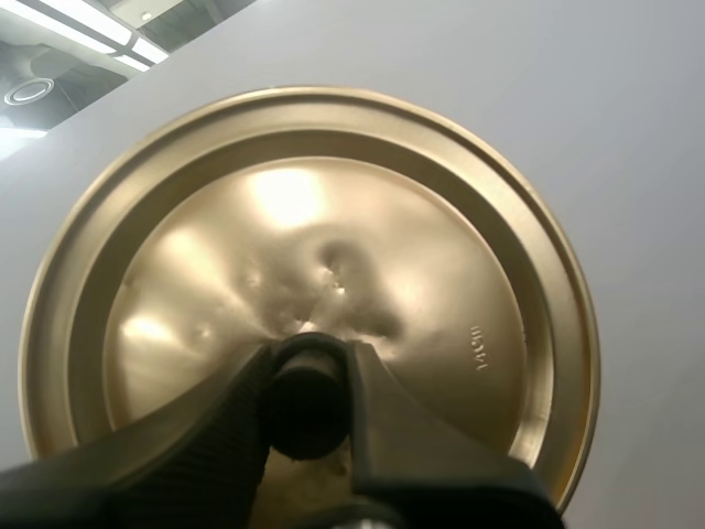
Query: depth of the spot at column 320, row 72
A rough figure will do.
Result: About 427 mm from the camera.
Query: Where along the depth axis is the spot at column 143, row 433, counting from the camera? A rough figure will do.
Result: Estimated at 73 mm.
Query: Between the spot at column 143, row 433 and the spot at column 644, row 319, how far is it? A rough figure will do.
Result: roughly 489 mm
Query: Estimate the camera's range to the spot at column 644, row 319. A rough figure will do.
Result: Roughly 434 mm from the viewpoint.
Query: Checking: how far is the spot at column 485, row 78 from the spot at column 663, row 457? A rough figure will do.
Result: Somewhere around 465 mm.
